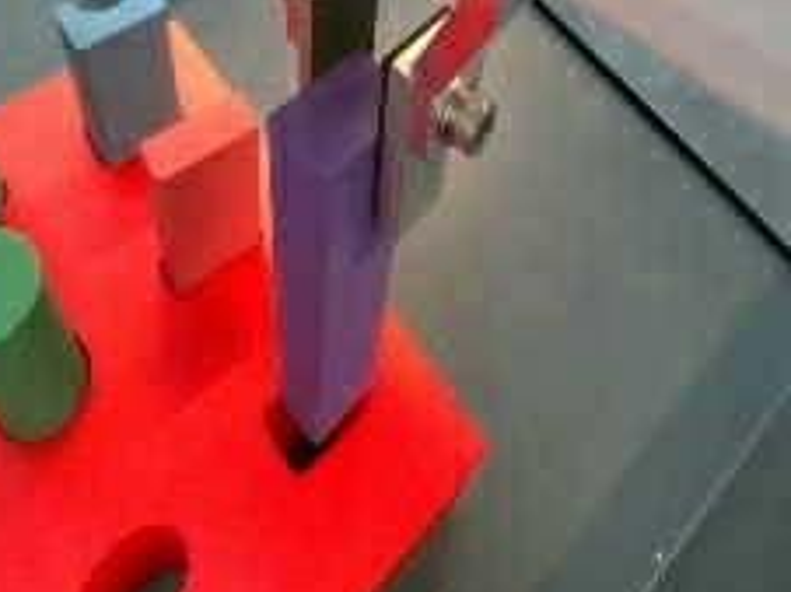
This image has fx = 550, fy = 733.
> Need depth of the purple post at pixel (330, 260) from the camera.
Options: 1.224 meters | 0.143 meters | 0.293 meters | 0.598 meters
0.143 meters
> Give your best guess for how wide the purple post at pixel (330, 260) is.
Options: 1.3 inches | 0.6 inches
1.3 inches
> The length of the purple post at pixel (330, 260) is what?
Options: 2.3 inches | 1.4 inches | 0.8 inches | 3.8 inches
3.8 inches
